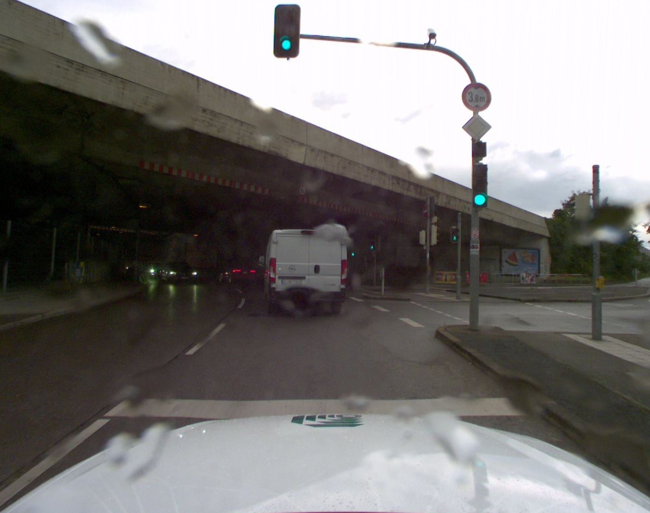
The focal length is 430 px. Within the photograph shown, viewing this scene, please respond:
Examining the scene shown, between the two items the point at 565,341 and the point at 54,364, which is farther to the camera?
the point at 565,341

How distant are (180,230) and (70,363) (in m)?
37.0

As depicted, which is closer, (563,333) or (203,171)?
(563,333)

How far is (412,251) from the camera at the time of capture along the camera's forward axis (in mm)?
44364

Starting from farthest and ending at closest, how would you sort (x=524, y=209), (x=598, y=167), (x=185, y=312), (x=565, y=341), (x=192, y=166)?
(x=524, y=209) → (x=192, y=166) → (x=185, y=312) → (x=598, y=167) → (x=565, y=341)

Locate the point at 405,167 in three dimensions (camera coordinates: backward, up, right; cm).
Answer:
(-2280, 468, 424)

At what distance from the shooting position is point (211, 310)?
1204 cm

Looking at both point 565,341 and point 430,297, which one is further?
point 430,297

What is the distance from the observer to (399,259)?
146 feet

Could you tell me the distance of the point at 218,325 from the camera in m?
9.09

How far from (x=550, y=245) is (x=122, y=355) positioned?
1802 inches

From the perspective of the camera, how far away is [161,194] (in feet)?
68.2

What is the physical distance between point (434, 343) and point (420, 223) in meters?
22.6

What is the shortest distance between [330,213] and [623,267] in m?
63.1

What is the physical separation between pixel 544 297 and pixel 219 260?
1434 inches

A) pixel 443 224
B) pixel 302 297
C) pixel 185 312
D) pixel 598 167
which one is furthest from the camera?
pixel 443 224

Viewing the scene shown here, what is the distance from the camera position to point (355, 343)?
746 centimetres

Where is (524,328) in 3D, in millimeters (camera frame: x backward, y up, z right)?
(-9466, -1555, 4359)

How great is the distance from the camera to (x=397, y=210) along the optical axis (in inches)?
1064

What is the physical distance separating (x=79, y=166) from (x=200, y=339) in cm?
1101

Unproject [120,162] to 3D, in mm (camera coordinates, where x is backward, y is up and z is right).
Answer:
(-14225, 3098, -6833)

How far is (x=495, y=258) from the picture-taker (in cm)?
4315

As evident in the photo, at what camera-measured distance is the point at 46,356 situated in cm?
629
